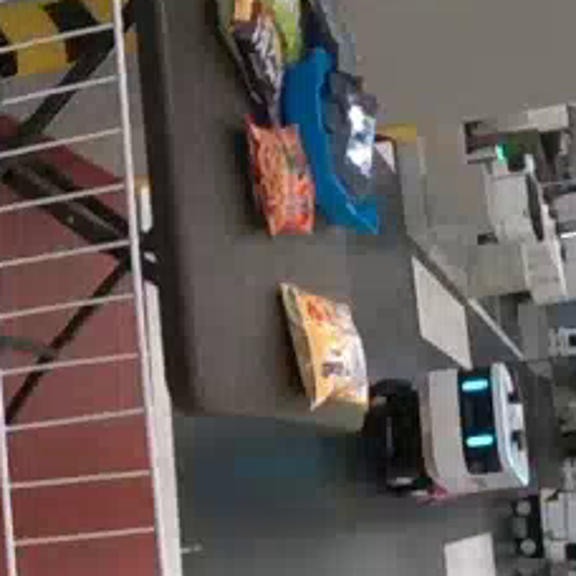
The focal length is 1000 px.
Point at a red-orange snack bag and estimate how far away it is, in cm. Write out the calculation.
Location: (281, 175)
Opposite edges: (275, 129), (289, 234)
Span in pixels = sqrt((289 - 275)**2 + (234 - 129)**2) = 106 px
Actual span ~ 15.4 cm
Distance from the camera = focal length * actual span / span in pixels = 1000 * 15.4 / 106 = 145.3 cm
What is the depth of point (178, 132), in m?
1.21
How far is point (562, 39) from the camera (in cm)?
202.4
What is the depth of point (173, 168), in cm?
119.5
